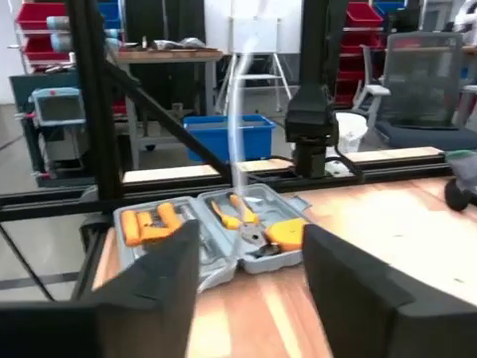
camera to the tool case at (271, 207) distance pls 49.2 cm
Which direction, left or right, aligns the end effector with the tool case at (271, 207)? right
